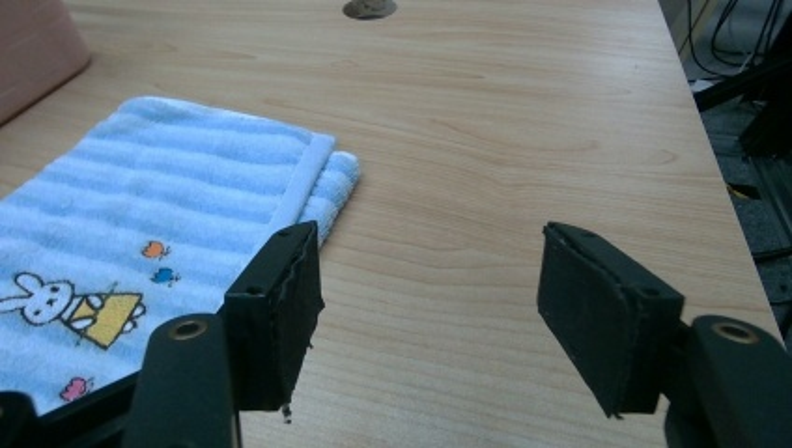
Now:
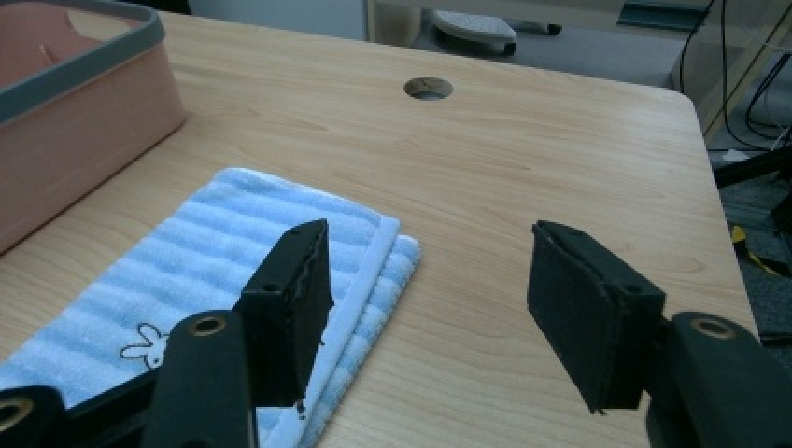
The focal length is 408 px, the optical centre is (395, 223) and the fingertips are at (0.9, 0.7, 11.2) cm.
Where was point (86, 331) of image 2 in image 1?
out of view
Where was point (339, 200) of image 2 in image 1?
[262, 121]
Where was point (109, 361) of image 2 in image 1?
out of view
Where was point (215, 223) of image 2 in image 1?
[117, 158]
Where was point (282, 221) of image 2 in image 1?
[198, 149]
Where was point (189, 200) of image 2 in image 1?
[87, 137]
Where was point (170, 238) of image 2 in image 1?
[61, 178]
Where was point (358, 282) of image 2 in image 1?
[286, 203]
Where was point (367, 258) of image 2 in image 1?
[295, 177]
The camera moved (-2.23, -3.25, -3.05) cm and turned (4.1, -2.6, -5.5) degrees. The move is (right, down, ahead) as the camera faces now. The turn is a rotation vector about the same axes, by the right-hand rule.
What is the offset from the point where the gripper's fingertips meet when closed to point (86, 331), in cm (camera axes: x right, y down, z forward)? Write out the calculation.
Same point in image 1: out of view, so can't triangulate
Estimated depth ≈ 19.7 cm
Right of the camera ≈ -15.1 cm
Down from the camera ≈ 5.3 cm
Offset = (right, down, depth) - fingertips = (-15.1, 5.3, 19.7) - (0.9, 0.7, 11.2) = (-16.0, 4.6, 8.5) cm
Would the fingertips close on that exact spot? no
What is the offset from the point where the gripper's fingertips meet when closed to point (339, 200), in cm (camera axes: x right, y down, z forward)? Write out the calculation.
Same point in image 1: (262, 121)
Lens distortion: small
With the camera's turn undone = (262, 121) rotated by (-4.1, 2.6, 5.5) degrees = (293, 142)
Shift in y = 142 - 200 = -58 px
Pixels from centre = 142 - 223 = -81 px
Depth = (focal length * move down - pixels from centre * move ahead) / shift = (408 * (-3.25) - (-81) * (-3.05)) / (-58) = (-1326 - 247.05) / (-58) = -1573.05 / (-58) = 27.1 cm
Right of the camera = (x - centre x) * depth / focal length = (339 - 395) * 27.1 / 408 = -3.7 cm
Down from the camera = (y - centre y) * depth / focal length = (200 - 223) * 27.1 / 408 = -1.5 cm
Offset = (right, down, depth) - fingertips = (-3.7, -1.5, 27.1) - (0.9, 0.7, 11.2) = (-4.6, -2.2, 15.9) cm
Would the fingertips close on that exact spot? no
